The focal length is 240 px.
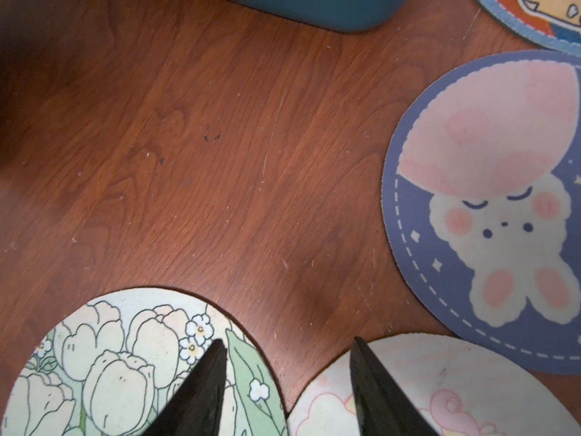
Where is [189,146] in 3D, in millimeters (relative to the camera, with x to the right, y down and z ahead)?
(-69, -45, 166)

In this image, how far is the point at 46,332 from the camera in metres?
0.159

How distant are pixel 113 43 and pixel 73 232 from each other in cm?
13.3

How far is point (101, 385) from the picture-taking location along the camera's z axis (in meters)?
0.150

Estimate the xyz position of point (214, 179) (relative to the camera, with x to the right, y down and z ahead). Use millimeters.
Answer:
(-50, -24, 161)

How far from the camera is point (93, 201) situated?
16.7 cm

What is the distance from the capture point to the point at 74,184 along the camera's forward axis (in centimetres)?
17.0

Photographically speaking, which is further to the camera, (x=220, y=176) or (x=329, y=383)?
(x=220, y=176)

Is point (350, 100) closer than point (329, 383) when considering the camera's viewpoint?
No

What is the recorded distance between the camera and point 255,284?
0.151m

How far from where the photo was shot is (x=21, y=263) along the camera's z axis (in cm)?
16.6

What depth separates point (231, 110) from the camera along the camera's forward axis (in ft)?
0.545

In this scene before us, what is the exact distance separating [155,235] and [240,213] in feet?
0.191

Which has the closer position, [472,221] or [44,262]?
[472,221]

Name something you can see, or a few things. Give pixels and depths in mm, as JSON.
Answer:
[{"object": "tulip coaster", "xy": [133, 370], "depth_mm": 150}, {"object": "pale pink coaster", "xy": [443, 380], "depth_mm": 135}]

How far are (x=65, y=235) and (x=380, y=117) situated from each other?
0.730ft

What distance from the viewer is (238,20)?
17.5 centimetres

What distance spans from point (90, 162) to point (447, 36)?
256 mm
